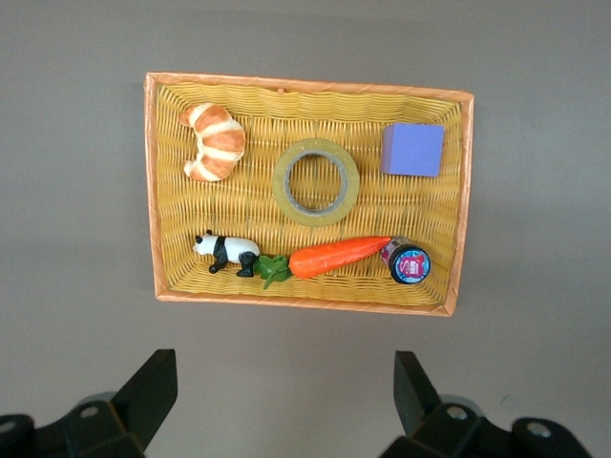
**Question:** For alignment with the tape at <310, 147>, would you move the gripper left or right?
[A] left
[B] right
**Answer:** B

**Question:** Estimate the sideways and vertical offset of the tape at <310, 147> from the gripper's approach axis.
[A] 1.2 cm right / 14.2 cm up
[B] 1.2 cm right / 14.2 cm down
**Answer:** A

